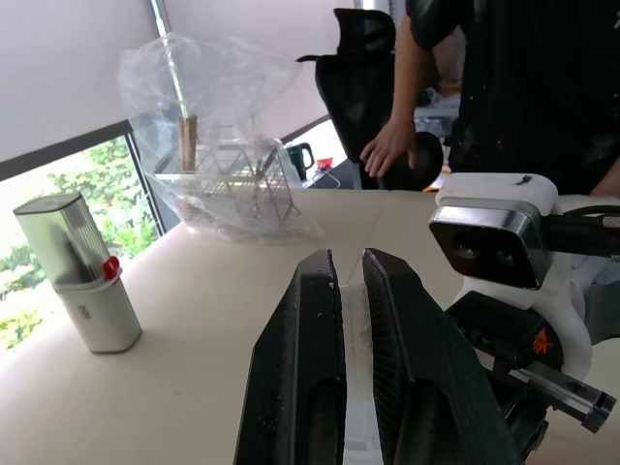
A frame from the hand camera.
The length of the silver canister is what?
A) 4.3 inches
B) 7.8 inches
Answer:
B)
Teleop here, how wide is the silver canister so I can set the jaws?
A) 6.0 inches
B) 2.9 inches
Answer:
B)
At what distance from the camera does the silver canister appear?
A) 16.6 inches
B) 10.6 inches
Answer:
A)
